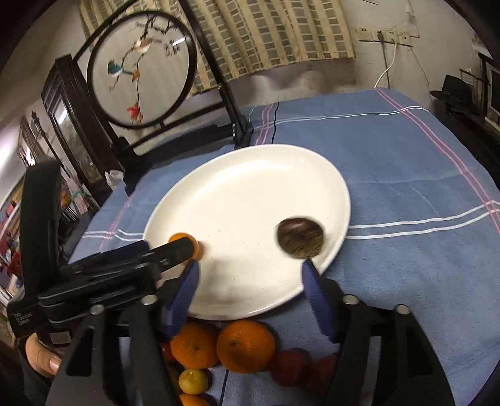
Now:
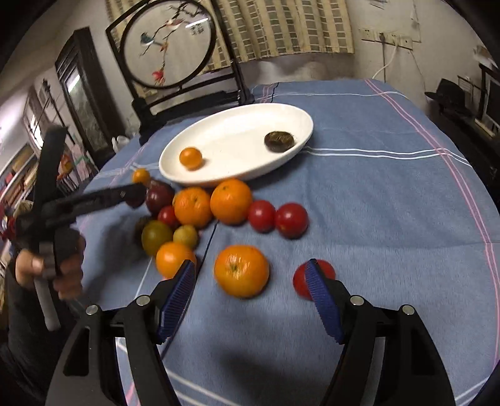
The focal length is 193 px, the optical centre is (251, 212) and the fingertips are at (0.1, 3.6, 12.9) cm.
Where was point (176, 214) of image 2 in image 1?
[177, 357]
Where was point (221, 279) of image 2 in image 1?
out of view
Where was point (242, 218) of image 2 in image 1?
[261, 369]
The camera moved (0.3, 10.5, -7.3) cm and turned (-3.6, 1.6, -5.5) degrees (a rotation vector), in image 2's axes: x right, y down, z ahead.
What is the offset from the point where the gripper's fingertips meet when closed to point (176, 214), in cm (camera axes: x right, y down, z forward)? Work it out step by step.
Match in image 1: (177, 357)
Lens distortion: too large to triangulate
Depth ≈ 20.0 cm
Right of the camera ≈ -8.2 cm
Down from the camera ≈ 0.2 cm
Offset = (right, down, depth) − fingertips = (-8.2, 0.2, 20.0) − (0.1, 3.6, 12.9) = (-8.3, -3.4, 7.1) cm
Is that point where the fingertips would close? no
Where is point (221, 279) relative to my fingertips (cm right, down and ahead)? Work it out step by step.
Match in image 1: out of view, so can't triangulate
Depth ≈ 13.8 cm
Right of the camera ≈ -2.2 cm
Down from the camera ≈ 5.1 cm
Offset = (right, down, depth) − fingertips = (-2.2, 5.1, 13.8) − (0.1, 3.6, 12.9) = (-2.3, 1.5, 0.9) cm
Is that point where the fingertips would close? maybe
